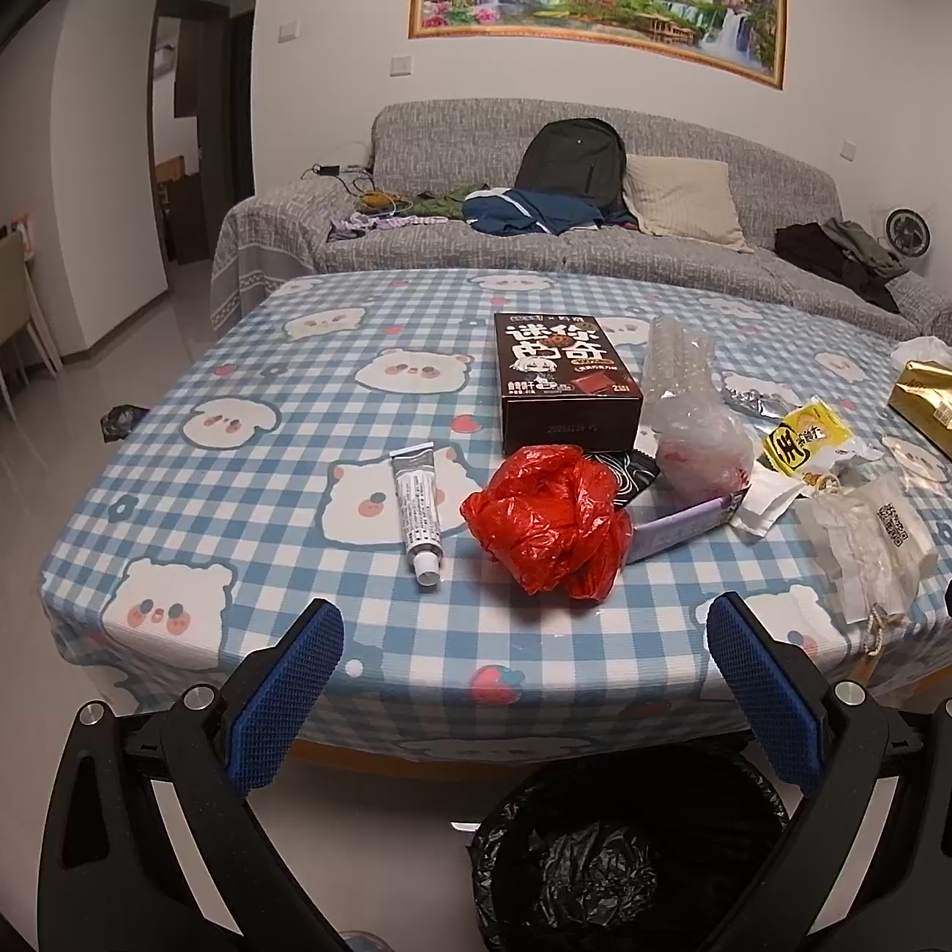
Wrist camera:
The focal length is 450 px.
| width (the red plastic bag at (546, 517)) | 8 cm |
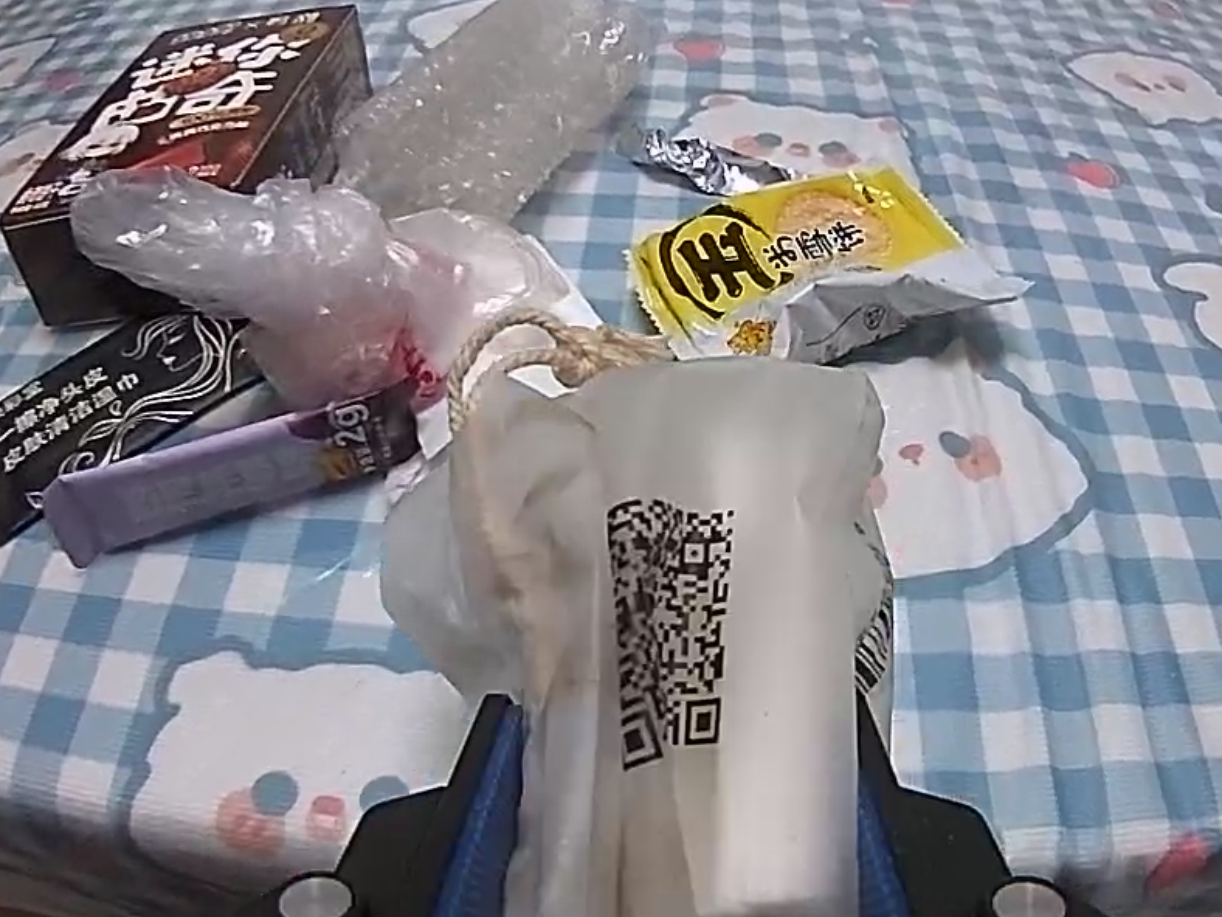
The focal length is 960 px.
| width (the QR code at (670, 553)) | 1 cm |
